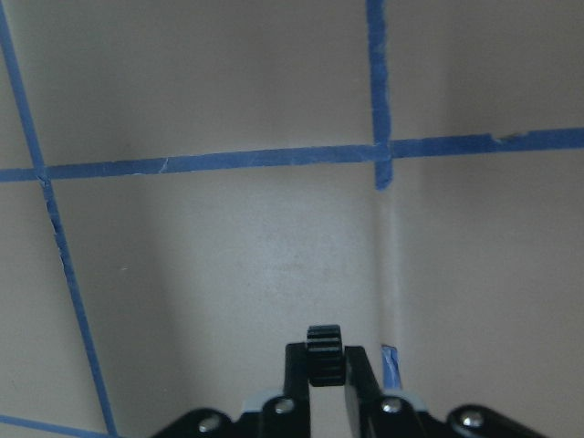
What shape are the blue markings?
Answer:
They are long, thin straight strips.
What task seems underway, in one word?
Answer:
Holding
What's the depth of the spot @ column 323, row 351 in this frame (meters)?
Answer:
0.144 metres
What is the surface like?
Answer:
It is a plain, flat greyish surface.
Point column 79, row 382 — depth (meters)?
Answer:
0.326 metres
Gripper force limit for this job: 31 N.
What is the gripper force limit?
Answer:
31 N
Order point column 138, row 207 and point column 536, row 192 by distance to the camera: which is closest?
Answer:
Point column 536, row 192
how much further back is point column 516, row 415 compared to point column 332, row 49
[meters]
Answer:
0.032 metres
